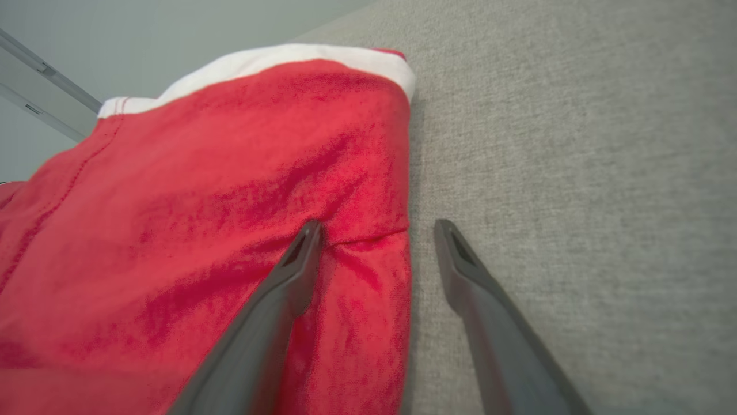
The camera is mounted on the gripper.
From the viewpoint of this photo, the garment at (202, 202) is 0.097 meters away.
From the viewpoint of this photo, the spot at pixel (658, 73) is 0.089 meters away.
From the viewpoint of this photo, the spot at pixel (628, 113) is 0.087 meters away.
From the viewpoint of this photo, the spot at pixel (517, 268) is 0.080 meters away.
